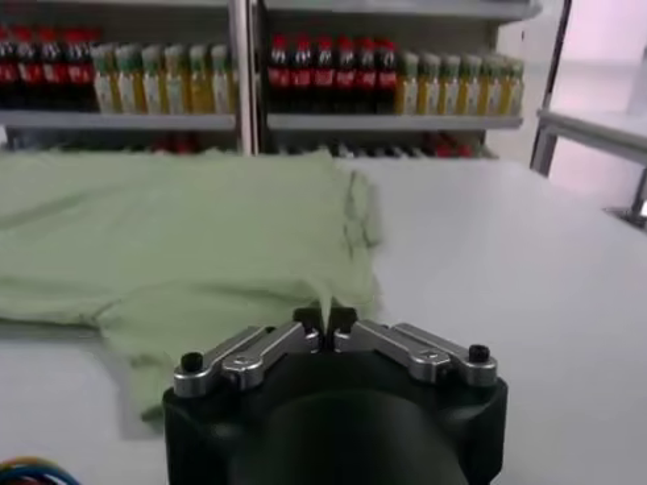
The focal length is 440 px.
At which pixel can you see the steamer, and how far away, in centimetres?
Steamer not visible

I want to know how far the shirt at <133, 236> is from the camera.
~42.1 centimetres

